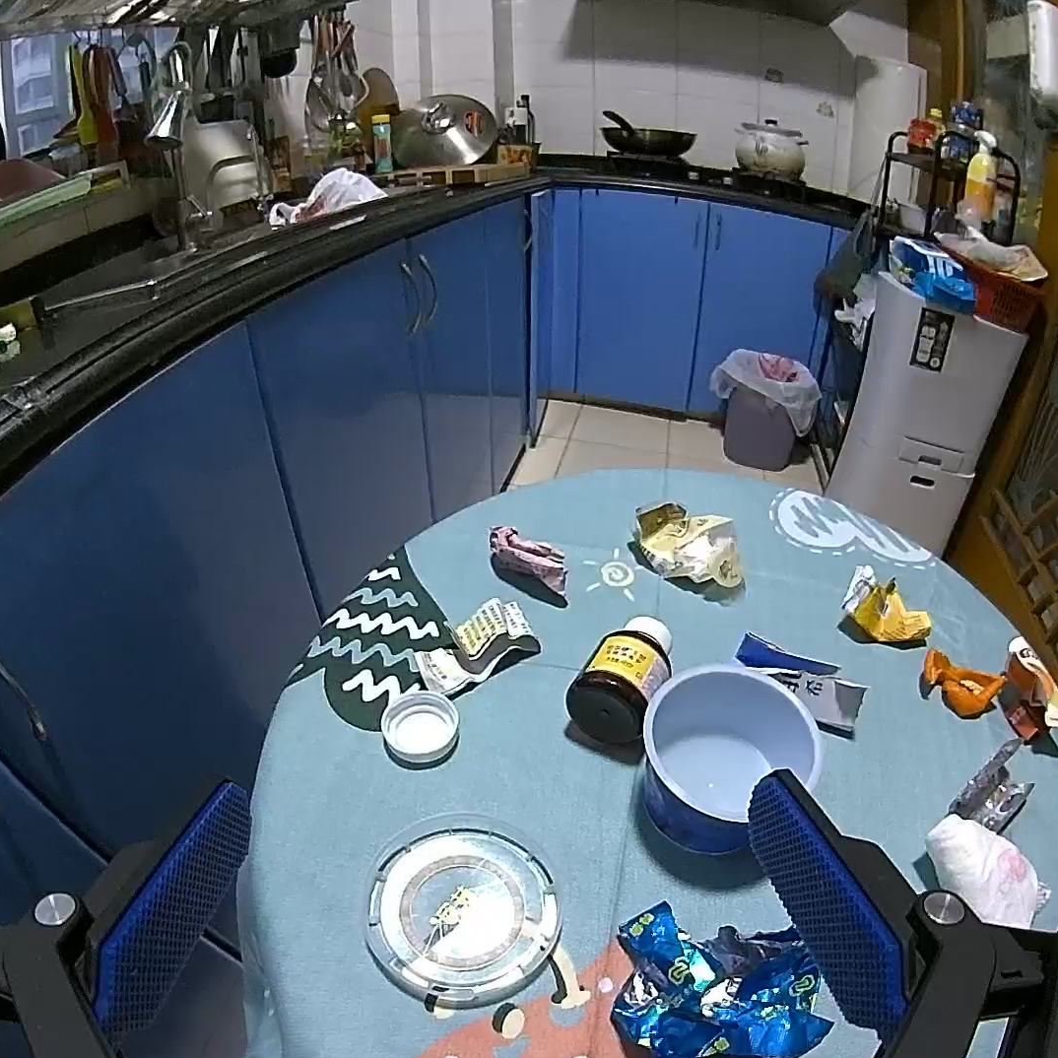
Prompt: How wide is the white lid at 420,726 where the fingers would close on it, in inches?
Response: About 1.6 inches, judging by the image.

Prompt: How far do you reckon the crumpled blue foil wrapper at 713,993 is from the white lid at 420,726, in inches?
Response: roughly 7.8 inches

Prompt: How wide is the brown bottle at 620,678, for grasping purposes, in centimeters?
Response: I'd say 3.6 centimeters.

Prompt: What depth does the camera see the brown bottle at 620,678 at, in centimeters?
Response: Roughly 28.7 centimeters.

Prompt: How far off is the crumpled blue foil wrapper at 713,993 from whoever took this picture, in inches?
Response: The crumpled blue foil wrapper at 713,993 sits about 7.7 inches away.

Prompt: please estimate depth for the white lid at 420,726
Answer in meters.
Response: I'd estimate 0.317 meters.

